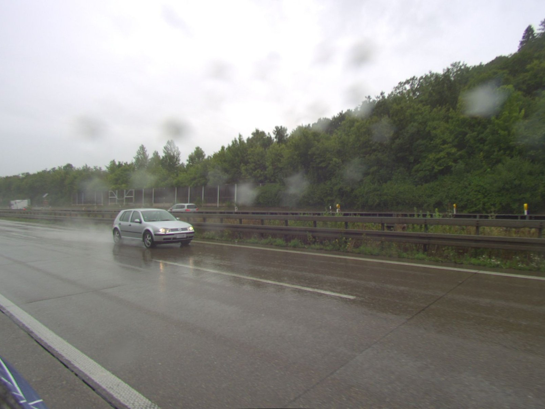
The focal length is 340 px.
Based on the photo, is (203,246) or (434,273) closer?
(434,273)

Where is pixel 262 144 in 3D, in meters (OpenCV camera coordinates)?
(-1.80, -10.15, 58.71)

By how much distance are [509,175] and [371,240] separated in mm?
24906

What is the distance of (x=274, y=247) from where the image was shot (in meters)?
12.9

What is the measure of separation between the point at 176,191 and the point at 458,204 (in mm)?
46840

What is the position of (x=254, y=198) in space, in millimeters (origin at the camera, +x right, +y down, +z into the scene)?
(-2620, -891, 48823)

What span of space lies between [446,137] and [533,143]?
717 cm

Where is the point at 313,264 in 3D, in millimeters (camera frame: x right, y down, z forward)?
(1424, 2036, 11908)

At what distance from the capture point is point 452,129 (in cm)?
3564

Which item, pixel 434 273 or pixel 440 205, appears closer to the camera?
pixel 434 273

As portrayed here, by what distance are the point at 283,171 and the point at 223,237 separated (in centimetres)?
3586

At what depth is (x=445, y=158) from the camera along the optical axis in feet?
107

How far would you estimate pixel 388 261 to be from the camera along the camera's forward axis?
389 inches

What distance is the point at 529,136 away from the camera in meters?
29.9

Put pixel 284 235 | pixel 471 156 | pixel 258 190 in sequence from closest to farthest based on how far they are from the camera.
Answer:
pixel 284 235
pixel 471 156
pixel 258 190

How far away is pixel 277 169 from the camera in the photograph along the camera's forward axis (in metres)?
50.0

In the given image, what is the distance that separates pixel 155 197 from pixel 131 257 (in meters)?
56.9

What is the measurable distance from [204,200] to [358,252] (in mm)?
48212

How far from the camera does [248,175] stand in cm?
5066

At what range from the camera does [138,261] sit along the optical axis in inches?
543

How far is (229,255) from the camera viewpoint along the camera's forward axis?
1474cm

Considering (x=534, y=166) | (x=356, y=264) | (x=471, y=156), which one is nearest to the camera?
(x=356, y=264)

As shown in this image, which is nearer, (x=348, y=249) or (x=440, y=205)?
(x=348, y=249)
